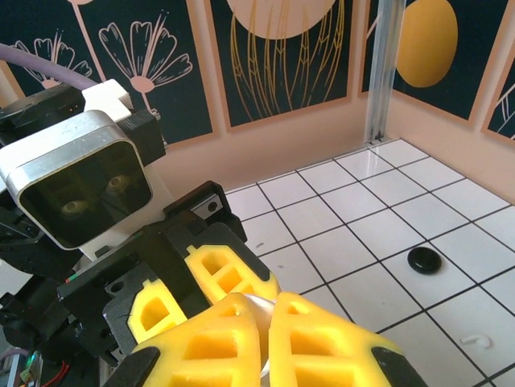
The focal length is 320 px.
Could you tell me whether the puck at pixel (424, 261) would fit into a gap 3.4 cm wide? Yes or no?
no
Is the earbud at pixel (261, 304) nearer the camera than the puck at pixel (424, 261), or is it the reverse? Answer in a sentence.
Comparing the earbud at pixel (261, 304) with the puck at pixel (424, 261), the nearer to the camera is the earbud.
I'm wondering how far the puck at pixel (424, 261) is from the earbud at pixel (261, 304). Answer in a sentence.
Taking depth into account, the earbud at pixel (261, 304) and the puck at pixel (424, 261) are 49.3 cm apart.
